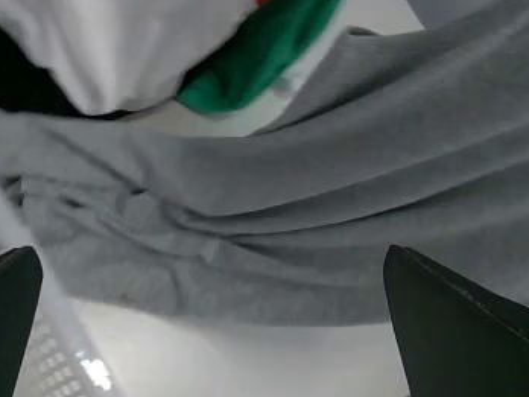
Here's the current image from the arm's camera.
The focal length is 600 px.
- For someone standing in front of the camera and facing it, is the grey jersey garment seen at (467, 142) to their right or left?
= left
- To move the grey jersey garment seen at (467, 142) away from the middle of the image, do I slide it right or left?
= right
